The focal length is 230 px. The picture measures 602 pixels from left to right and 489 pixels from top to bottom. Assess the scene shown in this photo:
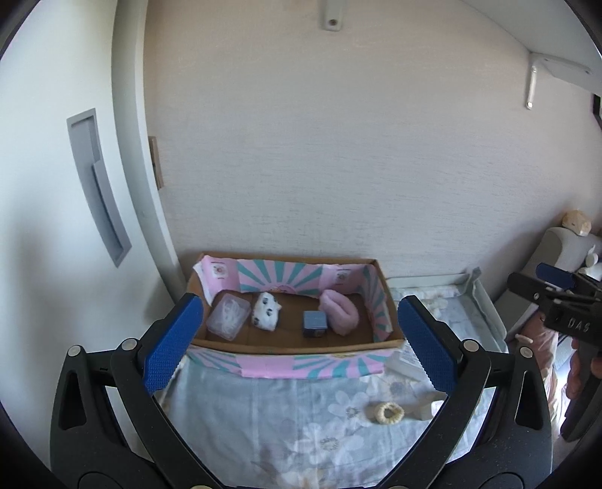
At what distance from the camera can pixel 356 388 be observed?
31.6 cm

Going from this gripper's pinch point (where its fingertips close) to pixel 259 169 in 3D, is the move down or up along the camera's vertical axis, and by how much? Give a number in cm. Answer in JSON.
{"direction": "up", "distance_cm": 12.5}

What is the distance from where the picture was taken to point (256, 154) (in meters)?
0.296

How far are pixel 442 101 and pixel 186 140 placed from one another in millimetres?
369

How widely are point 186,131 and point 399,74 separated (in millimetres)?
296

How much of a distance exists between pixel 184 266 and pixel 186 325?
1.192ft

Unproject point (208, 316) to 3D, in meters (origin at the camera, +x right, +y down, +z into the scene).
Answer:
(-0.165, 0.146, 0.374)

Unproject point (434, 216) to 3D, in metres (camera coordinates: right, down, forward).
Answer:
(0.238, -0.033, 0.362)

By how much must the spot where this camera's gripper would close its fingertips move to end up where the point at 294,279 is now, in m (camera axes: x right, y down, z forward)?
(-0.010, 0.044, 0.276)

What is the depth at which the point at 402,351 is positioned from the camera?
369 millimetres

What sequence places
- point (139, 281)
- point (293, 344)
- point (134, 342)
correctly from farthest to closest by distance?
1. point (293, 344)
2. point (139, 281)
3. point (134, 342)

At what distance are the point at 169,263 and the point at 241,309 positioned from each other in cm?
15.5

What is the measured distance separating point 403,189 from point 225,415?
0.450 m

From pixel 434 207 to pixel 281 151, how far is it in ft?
0.885

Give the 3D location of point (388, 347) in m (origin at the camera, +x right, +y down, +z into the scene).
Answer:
(0.125, 0.161, 0.287)

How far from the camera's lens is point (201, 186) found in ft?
1.043

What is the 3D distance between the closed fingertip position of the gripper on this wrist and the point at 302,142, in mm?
223

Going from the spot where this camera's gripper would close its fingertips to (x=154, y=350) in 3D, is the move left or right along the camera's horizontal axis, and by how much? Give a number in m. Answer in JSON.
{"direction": "left", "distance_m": 0.051}

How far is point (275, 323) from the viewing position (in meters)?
0.378

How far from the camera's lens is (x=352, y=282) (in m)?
0.425

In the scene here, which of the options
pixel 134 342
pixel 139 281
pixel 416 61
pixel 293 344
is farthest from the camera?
pixel 293 344

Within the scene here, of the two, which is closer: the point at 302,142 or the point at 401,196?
the point at 302,142

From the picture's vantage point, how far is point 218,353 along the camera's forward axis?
271mm

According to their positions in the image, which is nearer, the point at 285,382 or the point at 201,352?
the point at 201,352

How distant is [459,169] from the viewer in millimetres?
309

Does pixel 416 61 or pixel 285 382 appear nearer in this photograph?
pixel 416 61

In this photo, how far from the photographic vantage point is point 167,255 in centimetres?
35.8
